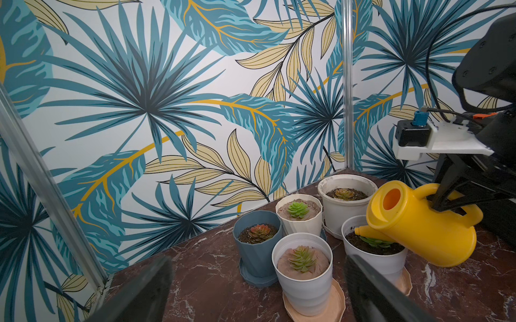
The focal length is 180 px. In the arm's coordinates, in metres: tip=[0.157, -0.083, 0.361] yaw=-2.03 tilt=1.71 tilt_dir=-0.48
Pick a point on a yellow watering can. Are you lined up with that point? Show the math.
Yellow watering can: at (424, 229)
Going straight down, the gripper lands: below the image
Error right in the image: about 0.247 m
Error up in the image: about 0.167 m
Image right, in the arm's axes = (cos(yaw), sin(yaw)) = (cos(-2.03), sin(-2.03)) = (-0.443, -0.896)
Image up, in the arm's axes = (-sin(yaw), cos(yaw)) = (0.896, -0.443)
Move = error right * image right + error up * image up = 0.247 * (-0.443, -0.896) + 0.167 * (0.896, -0.443) = (0.040, -0.295) m
Goal = tip + move = (0.157, -0.083) + (0.040, -0.295) = (0.197, -0.378) m
Length of the move = sqrt(0.040^2 + (-0.295)^2) = 0.298 m
Lined up (within 0.02 m)? 0.298 >= 0.02, so no
